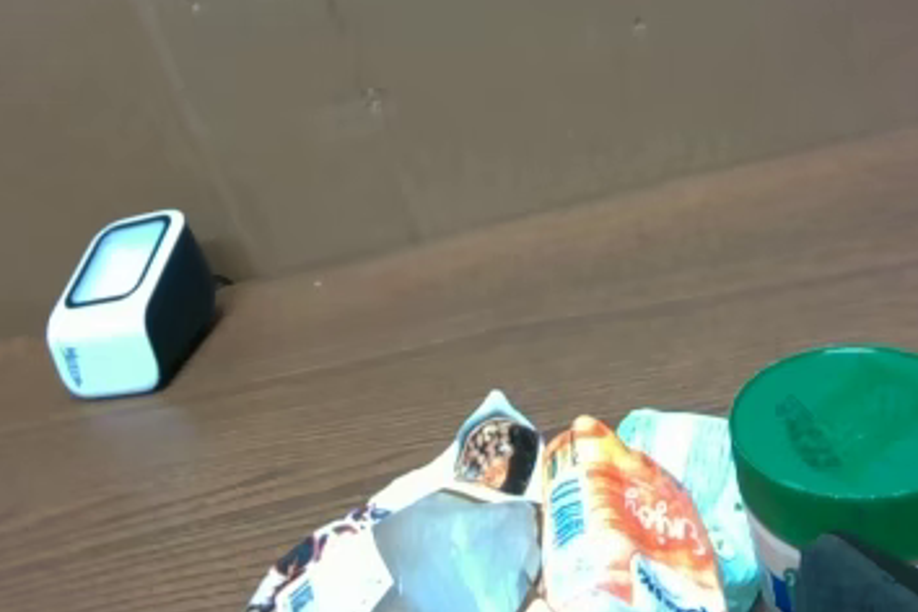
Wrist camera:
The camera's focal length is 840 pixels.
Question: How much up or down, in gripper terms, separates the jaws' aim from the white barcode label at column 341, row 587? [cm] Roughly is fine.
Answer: down 17 centimeters

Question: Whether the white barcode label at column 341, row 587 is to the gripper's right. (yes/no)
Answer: no

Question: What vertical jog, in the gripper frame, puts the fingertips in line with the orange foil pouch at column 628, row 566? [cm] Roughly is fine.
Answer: down 11 centimeters

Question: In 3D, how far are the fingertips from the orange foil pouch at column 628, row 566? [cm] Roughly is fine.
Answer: 17 centimeters

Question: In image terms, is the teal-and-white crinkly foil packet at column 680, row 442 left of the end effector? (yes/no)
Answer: no

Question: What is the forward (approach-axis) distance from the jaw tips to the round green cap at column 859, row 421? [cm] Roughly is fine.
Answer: 12 centimeters

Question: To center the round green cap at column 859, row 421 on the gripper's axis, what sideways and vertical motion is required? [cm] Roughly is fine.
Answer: right 13 centimeters; down 6 centimeters

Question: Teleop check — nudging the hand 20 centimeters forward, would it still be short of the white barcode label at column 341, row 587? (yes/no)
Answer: no

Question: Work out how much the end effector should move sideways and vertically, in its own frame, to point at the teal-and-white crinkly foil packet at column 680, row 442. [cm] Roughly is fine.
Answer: right 11 centimeters; down 12 centimeters

